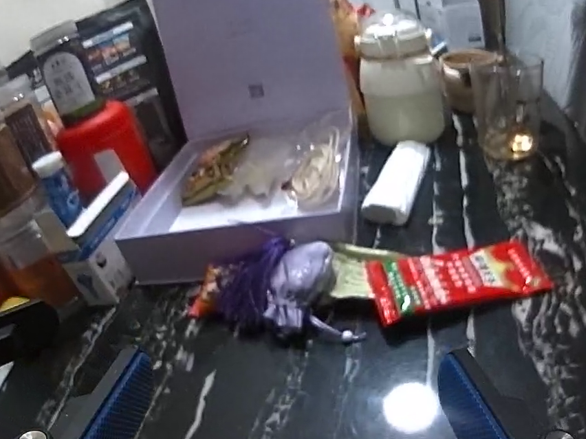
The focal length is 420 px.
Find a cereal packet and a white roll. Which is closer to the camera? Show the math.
Cereal packet: pixel (216, 172), depth ≈ 47.2 cm
White roll: pixel (395, 186), depth ≈ 40.3 cm
Depths: 40.3 < 47.2
Answer: white roll
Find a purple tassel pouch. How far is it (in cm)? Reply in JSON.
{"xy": [291, 282], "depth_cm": 30.1}
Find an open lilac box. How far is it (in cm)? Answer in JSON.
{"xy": [236, 241], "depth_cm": 35.6}
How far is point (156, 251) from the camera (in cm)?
37.9
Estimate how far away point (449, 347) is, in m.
0.27
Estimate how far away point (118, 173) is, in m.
0.43
